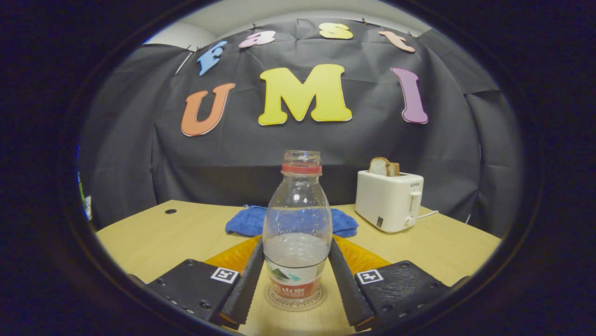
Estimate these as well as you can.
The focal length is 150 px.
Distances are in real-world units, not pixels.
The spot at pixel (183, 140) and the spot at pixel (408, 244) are 102.9 cm apart.
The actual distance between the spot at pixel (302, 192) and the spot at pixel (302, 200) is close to 0.8 cm.
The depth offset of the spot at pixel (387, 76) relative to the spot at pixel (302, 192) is 32.5 cm.
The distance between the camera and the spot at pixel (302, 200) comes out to 10.8 cm.
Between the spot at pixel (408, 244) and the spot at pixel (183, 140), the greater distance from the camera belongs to the spot at pixel (183, 140).
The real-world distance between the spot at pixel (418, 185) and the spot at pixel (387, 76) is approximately 53.6 cm.
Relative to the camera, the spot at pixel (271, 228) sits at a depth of 10.8 cm.
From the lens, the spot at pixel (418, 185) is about 29.1 cm away.
